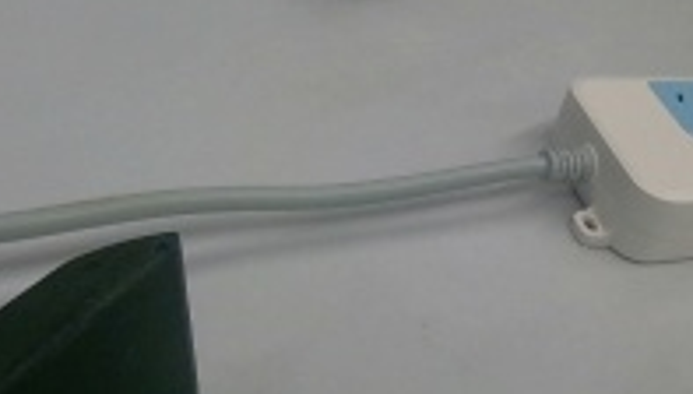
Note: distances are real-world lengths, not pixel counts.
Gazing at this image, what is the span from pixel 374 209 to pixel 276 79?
79 millimetres

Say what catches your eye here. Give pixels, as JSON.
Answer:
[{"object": "cord", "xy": [149, 209]}]

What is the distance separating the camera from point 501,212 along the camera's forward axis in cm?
25.4

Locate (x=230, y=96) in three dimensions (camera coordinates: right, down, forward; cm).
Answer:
(-4.0, -3.6, 28.9)

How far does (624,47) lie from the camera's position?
1.163 ft

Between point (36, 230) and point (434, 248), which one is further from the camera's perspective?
point (434, 248)

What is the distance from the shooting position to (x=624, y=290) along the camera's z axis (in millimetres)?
231

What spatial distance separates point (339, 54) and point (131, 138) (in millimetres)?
93

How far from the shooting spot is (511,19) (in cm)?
36.1

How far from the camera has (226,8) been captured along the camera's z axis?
13.26 inches

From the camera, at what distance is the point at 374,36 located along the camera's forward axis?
1.096ft

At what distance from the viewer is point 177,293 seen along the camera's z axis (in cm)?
8.5

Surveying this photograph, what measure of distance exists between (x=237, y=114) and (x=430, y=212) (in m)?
0.08

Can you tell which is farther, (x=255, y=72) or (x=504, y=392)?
(x=255, y=72)

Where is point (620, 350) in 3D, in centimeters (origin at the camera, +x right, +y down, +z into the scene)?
(8.0, 4.5, 21.3)

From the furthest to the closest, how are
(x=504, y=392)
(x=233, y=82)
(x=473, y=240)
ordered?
(x=233, y=82) → (x=473, y=240) → (x=504, y=392)

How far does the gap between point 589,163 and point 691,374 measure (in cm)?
7.7

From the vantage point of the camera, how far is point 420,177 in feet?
0.81
